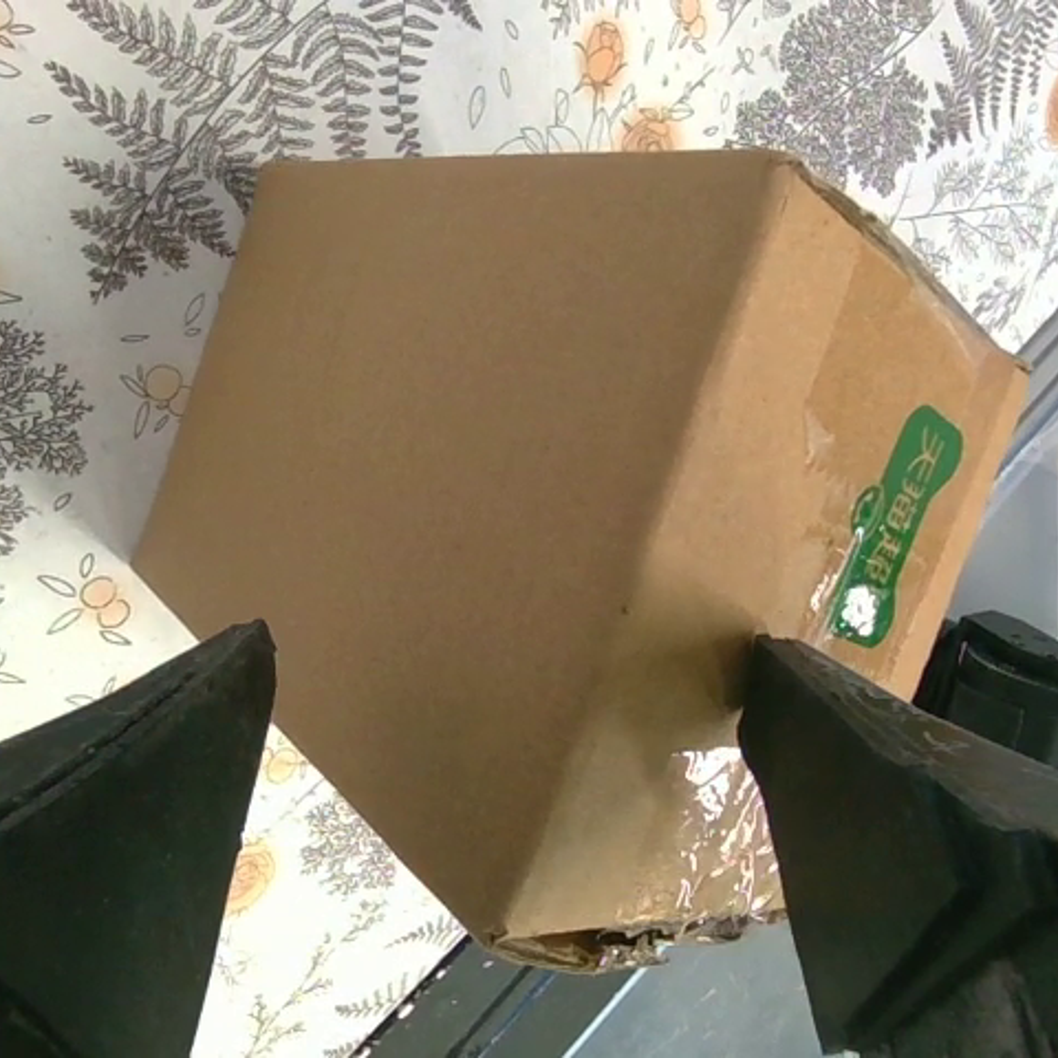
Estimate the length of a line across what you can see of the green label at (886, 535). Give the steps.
Physical size ≈ 4.3 cm
Endpoints: (844, 638), (938, 410)
Apparent size = √((938 - 844)² + (638 - 410)²) = 247 px
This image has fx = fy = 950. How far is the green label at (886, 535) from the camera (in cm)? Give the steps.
Depth = focal length · physical size / apparent size = 950 · 4.3 / 247 = 16.5 cm
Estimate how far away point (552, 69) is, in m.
0.31
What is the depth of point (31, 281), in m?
0.23
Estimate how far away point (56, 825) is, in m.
0.08
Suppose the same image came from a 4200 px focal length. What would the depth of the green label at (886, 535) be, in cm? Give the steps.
Depth = focal length · physical size / apparent size = 4200 · 4.3 / 247 = 73.1 cm
